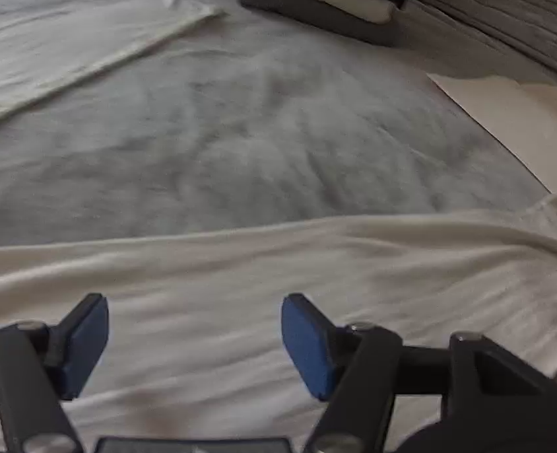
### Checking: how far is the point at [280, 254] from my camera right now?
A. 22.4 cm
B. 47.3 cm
A

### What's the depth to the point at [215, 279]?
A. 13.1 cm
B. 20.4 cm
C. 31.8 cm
B

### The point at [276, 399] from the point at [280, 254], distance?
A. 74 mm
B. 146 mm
A

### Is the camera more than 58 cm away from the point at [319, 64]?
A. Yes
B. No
B

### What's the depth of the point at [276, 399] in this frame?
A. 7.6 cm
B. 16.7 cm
B

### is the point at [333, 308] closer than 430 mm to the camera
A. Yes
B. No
A

